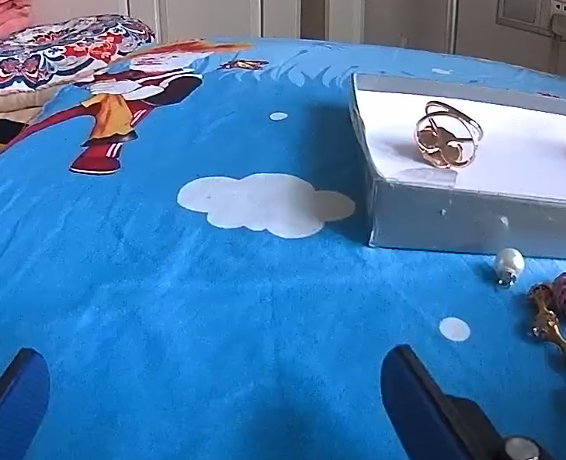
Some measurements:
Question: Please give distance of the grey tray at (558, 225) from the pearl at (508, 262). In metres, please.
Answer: Roughly 0.035 m in a straight line.

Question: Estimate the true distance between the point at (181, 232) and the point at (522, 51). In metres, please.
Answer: ~0.854 m

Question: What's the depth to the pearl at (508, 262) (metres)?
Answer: Around 0.188 m.

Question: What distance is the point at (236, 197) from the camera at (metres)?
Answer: 0.243 m or so.

